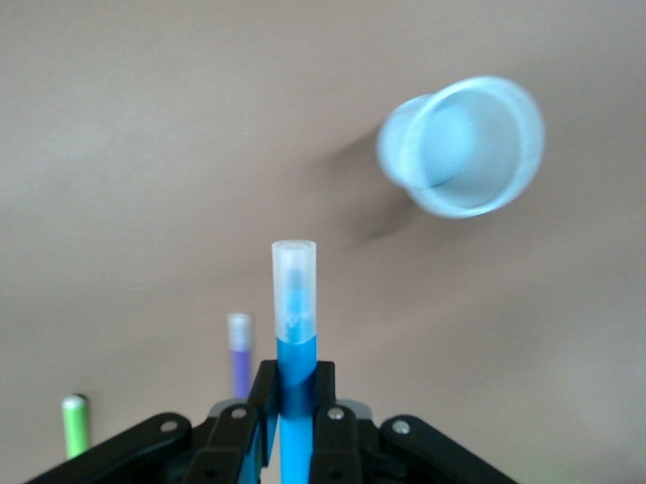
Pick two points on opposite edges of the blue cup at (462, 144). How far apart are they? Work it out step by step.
Actual size ≈ 8.8 cm
Edge pixels: (442, 90), (488, 211)
Size in the image = √((488 − 442)² + (211 − 90)²) = 129 px
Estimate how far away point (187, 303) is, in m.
0.375
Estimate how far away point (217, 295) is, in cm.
37.5
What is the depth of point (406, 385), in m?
0.423
